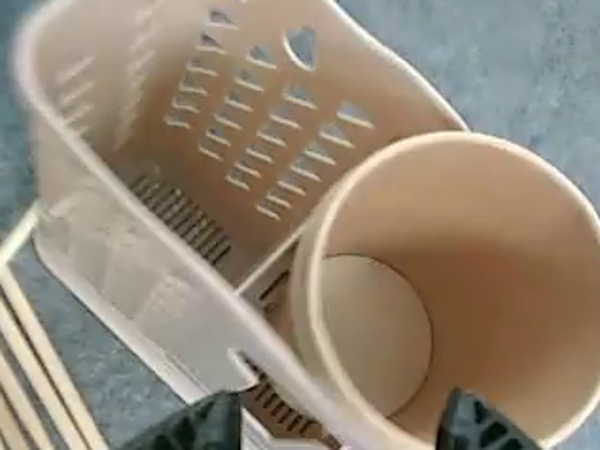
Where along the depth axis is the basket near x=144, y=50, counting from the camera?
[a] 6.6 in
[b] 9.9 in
b

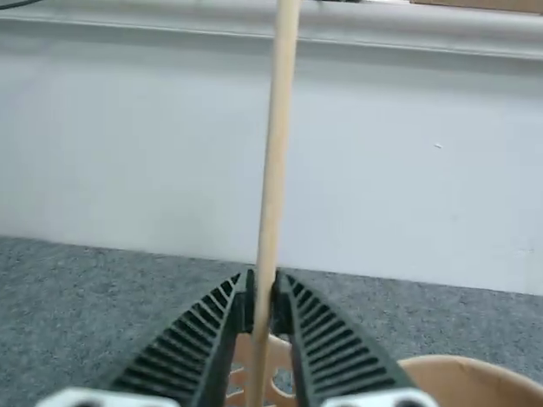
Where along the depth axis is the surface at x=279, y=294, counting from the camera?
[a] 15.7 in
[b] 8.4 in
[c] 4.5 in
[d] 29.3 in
c

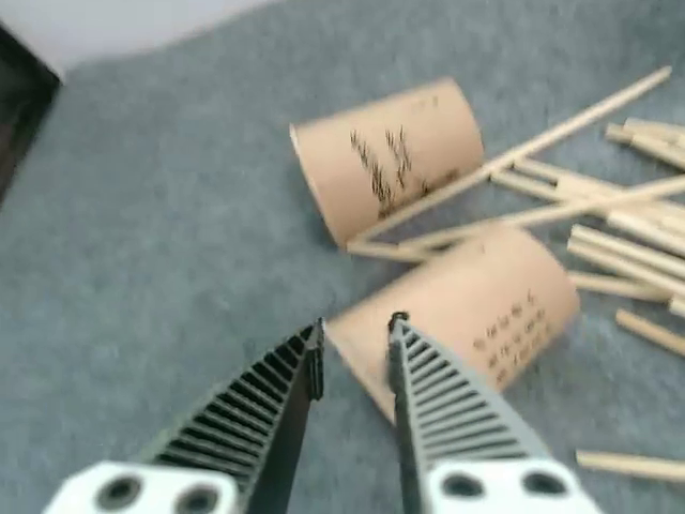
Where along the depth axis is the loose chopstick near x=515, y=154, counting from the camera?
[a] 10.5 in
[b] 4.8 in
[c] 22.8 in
a

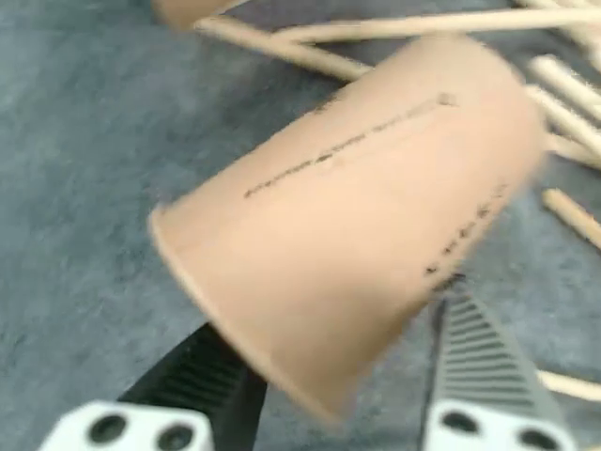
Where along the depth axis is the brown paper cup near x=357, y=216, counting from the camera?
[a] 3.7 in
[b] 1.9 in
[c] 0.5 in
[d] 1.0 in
a

